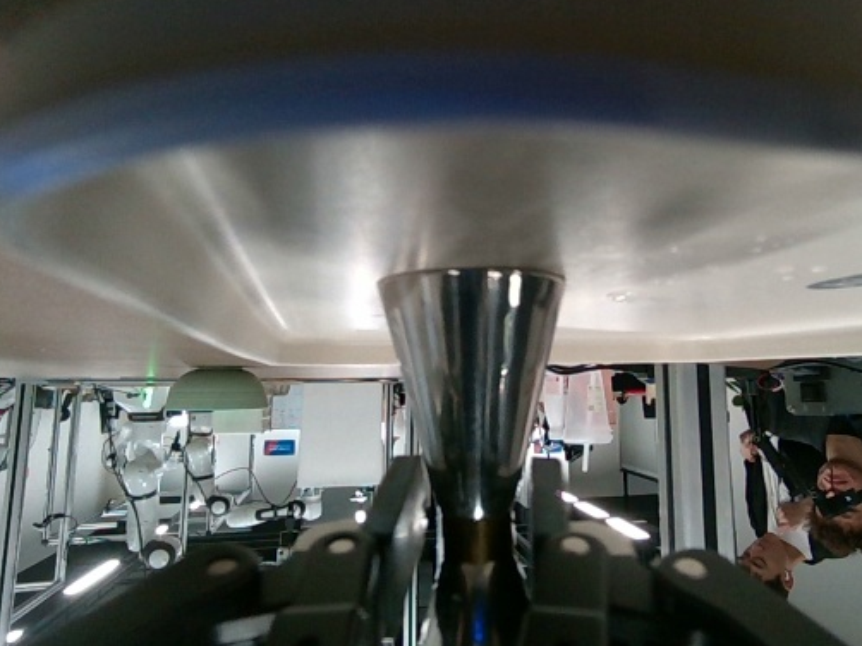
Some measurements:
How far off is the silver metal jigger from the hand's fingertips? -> 0.063 m.
